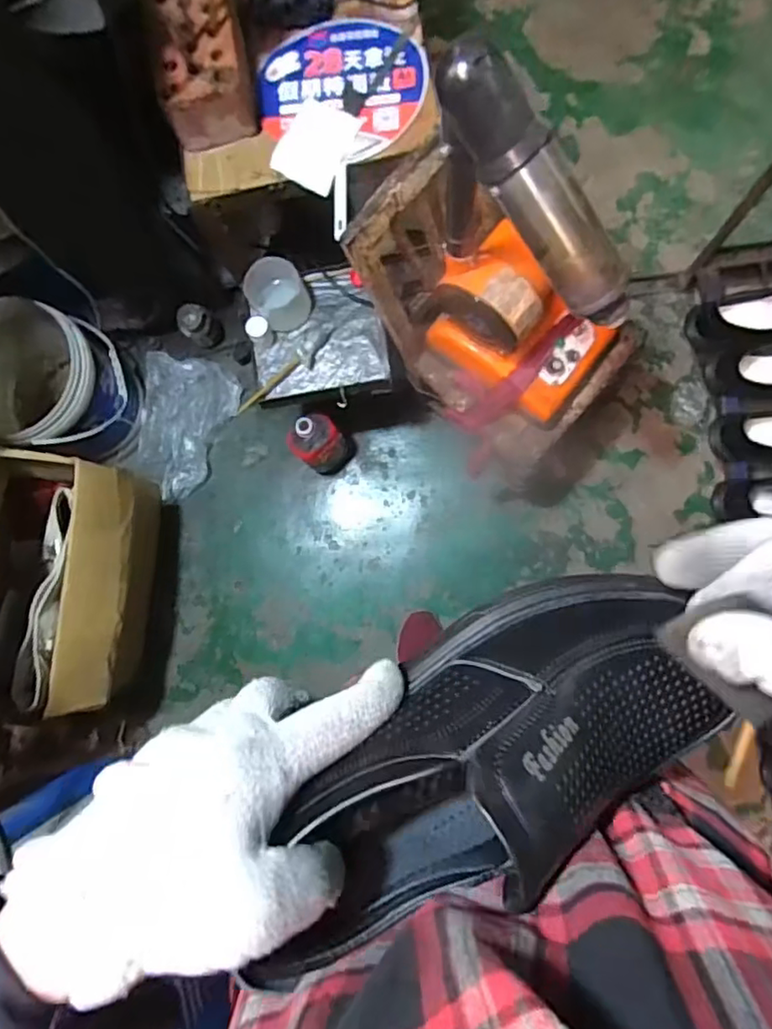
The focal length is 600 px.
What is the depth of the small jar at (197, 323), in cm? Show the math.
Edge pixels: (178, 310), (222, 341)
True size ≈ 11.5 cm
Size in pixels = √((222 - 178)² + (341 - 310)²) = 54 px
Depth = focal length · true size / size in pixels = 600 · 11.5 / 54 = 127.8 cm
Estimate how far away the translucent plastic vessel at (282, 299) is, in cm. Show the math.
Edge pixels: (258, 260), (296, 330)
True size ≈ 13.6 cm
Size in pixels = √((296 - 258)² + (330 - 260)²) = 80 px
Depth = focal length · true size / size in pixels = 600 · 13.6 / 80 = 102.0 cm
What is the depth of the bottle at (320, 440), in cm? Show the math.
Edge pixels: (296, 419), (343, 467)
True size ≈ 13.3 cm
Size in pixels = √((343 - 296)² + (467 - 419)²) = 67 px
Depth = focal length · true size / size in pixels = 600 · 13.3 / 67 = 119.1 cm
